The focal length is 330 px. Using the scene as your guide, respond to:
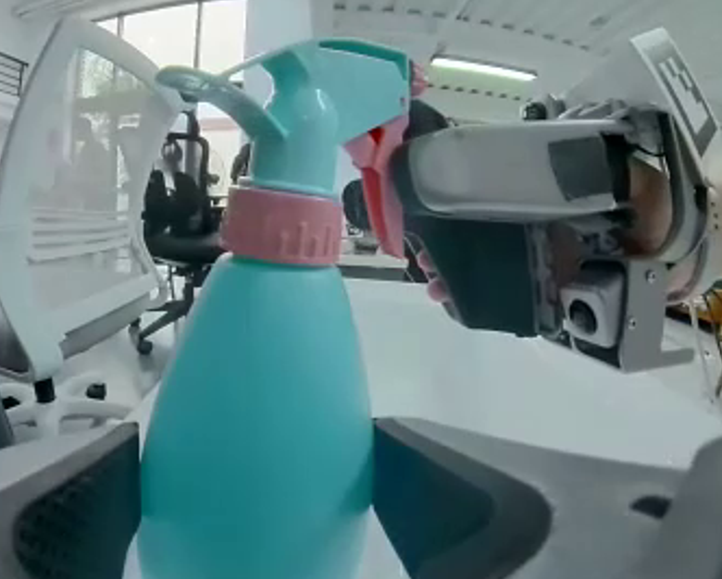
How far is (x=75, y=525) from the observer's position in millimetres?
38

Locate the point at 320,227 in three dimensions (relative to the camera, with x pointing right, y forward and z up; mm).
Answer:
(-8, 68, 13)

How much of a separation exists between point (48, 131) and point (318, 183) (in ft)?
1.669

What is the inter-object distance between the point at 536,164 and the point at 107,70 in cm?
57.5

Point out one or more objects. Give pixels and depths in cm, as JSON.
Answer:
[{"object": "spray bottle", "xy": [253, 371], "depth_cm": 6.1}, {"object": "pink collar", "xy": [281, 231], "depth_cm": 6.4}]

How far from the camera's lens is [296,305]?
0.217 feet

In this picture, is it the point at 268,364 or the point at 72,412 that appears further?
the point at 72,412

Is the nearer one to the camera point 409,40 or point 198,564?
point 198,564

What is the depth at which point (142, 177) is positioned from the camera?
0.613 m

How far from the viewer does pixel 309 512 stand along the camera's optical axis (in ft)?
0.219

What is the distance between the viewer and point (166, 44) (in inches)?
146.05

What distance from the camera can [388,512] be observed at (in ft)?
0.264

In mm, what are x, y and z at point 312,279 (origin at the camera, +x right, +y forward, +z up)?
(-10, 69, 2)

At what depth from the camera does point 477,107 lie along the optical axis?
4790mm

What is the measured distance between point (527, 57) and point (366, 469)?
14.618 ft

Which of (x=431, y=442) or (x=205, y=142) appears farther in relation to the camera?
(x=205, y=142)

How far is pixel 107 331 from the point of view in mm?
458
